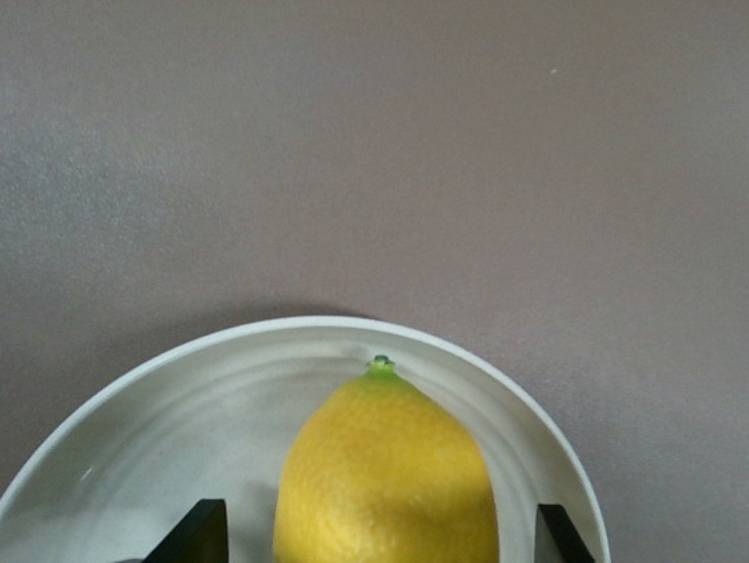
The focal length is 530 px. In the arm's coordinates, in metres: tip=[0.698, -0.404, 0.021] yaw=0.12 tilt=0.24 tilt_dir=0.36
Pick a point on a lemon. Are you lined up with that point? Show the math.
Lemon: at (384, 523)
Spot straight below the gripper: (382, 529)
Offset right in the image ≈ -0.006 m
Offset up in the image ≈ 0.018 m
Image right, in the arm's axes = (cos(yaw), sin(yaw)) = (cos(0.12), sin(0.12)) = (0.993, 0.120)
Image up, in the arm's axes = (-sin(yaw), cos(yaw)) = (-0.120, 0.993)
Move = offset right · image right + offset up · image up = -0.006 · (0.993, 0.120) + 0.018 · (-0.120, 0.993) = (-0.008, 0.017) m
Target = tip + move = (0.698, -0.404) + (-0.008, 0.017) = (0.690, -0.387) m
Length of the move = √((-0.008)² + 0.017²) = 0.019 m
Lined up (within 0.02 m)? 0.019 < 0.02, so yes
